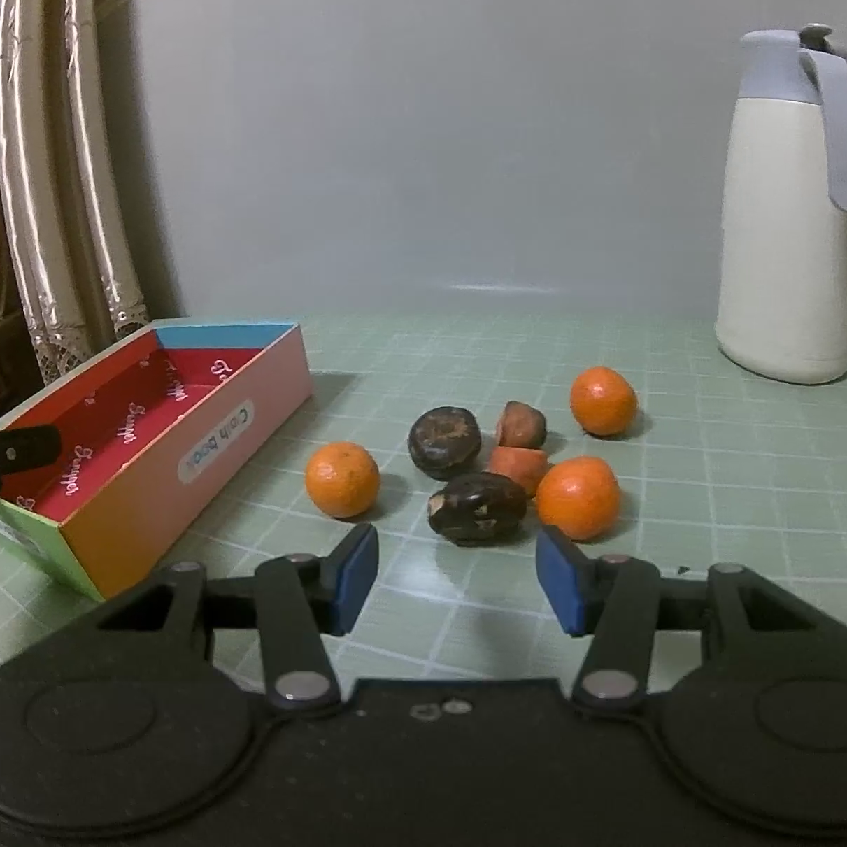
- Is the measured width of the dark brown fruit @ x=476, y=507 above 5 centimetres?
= No.
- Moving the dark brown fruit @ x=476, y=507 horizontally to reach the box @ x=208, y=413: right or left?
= left
